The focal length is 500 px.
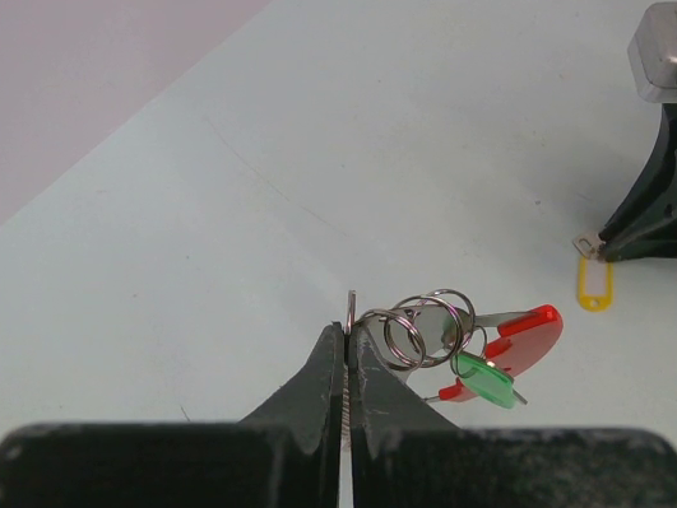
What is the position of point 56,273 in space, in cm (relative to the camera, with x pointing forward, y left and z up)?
(51.2, 28.7, -2.0)

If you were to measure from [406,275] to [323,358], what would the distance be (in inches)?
11.42

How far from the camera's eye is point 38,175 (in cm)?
52.6

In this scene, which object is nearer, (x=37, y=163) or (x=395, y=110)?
(x=395, y=110)

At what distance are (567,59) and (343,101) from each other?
0.207 m

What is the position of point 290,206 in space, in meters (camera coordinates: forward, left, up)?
(0.463, 0.044, 0.043)

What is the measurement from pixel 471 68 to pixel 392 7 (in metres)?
0.128

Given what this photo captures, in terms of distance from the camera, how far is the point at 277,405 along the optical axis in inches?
3.41

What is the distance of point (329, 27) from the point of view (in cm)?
54.9

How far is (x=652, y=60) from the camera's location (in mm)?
237

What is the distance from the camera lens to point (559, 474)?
0.031m

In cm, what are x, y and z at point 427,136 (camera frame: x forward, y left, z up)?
(45.0, -8.0, 10.5)

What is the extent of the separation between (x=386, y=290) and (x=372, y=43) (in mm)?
275

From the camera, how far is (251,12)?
1.873 ft

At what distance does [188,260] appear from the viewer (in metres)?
0.473

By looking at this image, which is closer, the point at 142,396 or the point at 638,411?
the point at 638,411

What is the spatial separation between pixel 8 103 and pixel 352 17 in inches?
13.74

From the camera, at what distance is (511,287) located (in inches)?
14.36

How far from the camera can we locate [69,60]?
486 mm

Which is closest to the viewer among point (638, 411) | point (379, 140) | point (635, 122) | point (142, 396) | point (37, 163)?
point (638, 411)

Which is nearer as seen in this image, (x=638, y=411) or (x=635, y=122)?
(x=638, y=411)

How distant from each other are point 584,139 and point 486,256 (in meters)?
0.129

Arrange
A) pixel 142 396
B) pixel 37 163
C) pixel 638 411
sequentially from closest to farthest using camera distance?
pixel 638 411 → pixel 142 396 → pixel 37 163
